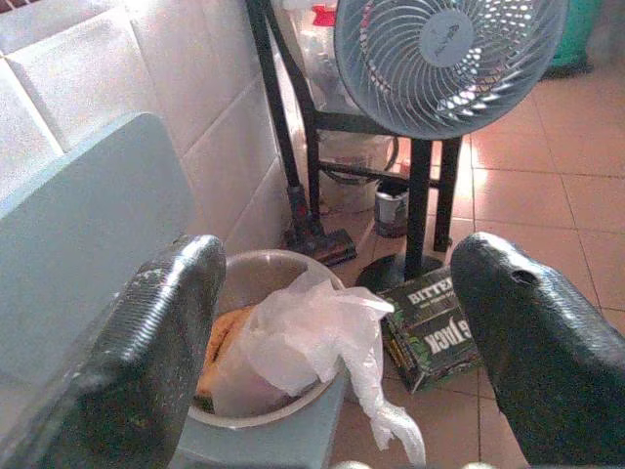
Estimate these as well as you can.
Taking pixel (47, 193) as the reference, how far behind it is pixel (136, 63) in depth, in inches? Tell me briefly.
Answer:
The depth of pixel (136, 63) exceeds that of pixel (47, 193) by 5.1 inches.
What is the distance between the camera and pixel (115, 31), in inches? Tell me briefly.
Answer:
Along the camera's viewing axis, pixel (115, 31) is 20.8 inches out.
Estimate the real-world distance between pixel (116, 202) and pixel (47, 193). [inches] Tell me briefly.
Answer:
Taking depth into account, pixel (116, 202) and pixel (47, 193) are 3.6 inches apart.
please estimate depth for pixel (252, 377)
[inches] Tell me briefly.
Answer:
Along the camera's viewing axis, pixel (252, 377) is 21.1 inches out.
